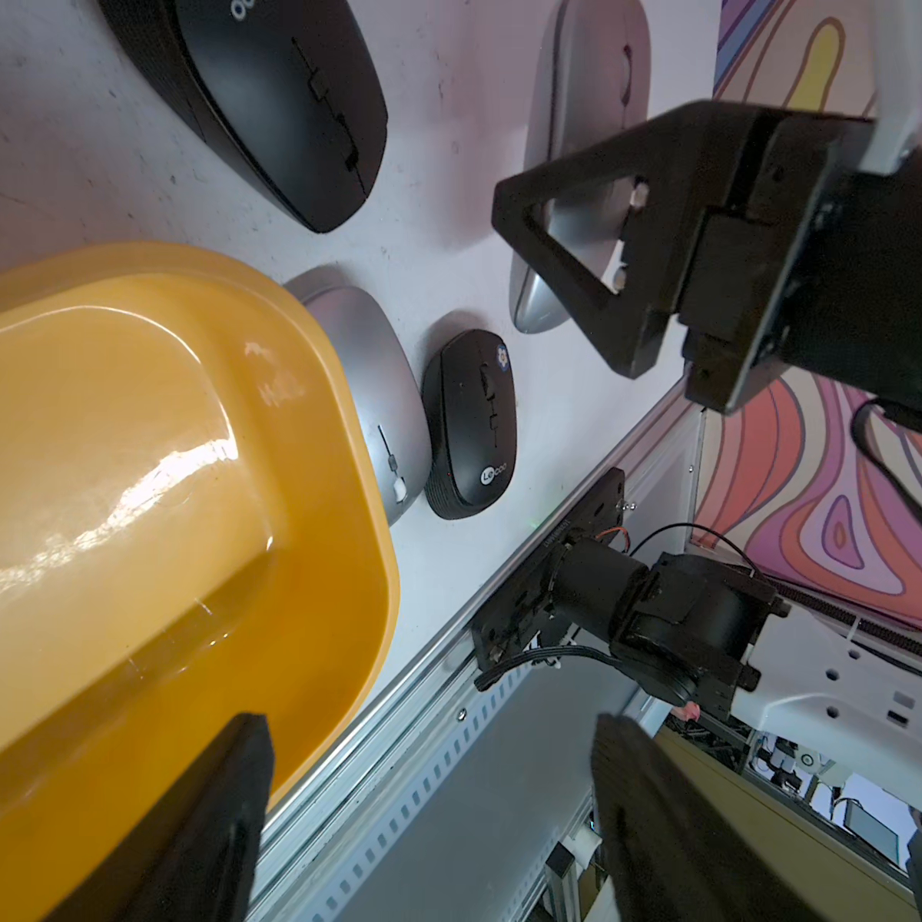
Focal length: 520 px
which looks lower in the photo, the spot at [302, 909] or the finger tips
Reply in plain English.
The spot at [302, 909] is lower in the photo.
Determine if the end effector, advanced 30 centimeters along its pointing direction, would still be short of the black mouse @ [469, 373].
No.
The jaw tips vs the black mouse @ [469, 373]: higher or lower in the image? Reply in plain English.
In the image, the jaw tips appear lower than the black mouse @ [469, 373].
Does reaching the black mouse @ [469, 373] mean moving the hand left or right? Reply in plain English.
My answer: right.
